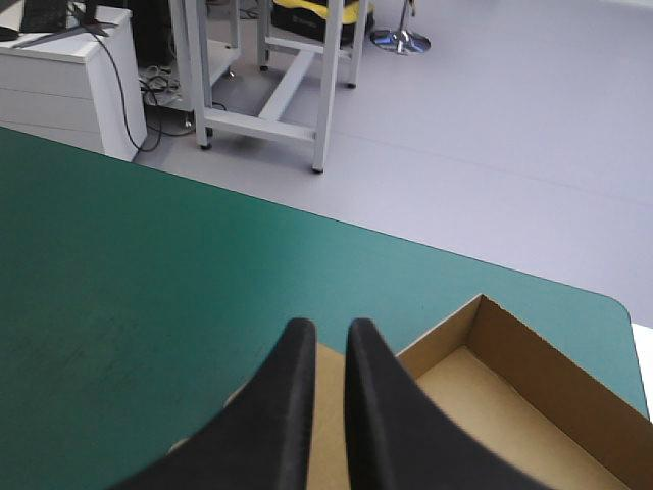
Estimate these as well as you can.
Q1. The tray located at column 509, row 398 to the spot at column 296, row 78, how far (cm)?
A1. around 225.6 centimetres

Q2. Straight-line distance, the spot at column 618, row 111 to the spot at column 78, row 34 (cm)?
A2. around 276.1 centimetres

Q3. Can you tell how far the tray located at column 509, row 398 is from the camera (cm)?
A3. around 64.8 centimetres

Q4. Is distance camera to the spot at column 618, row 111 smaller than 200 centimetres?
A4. nope

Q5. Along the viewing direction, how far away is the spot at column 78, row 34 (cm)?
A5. around 174.3 centimetres

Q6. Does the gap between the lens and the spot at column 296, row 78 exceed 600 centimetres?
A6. nope

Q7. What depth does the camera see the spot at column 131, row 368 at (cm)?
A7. around 62.2 centimetres

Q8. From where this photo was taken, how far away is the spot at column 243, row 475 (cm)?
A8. around 6.1 centimetres

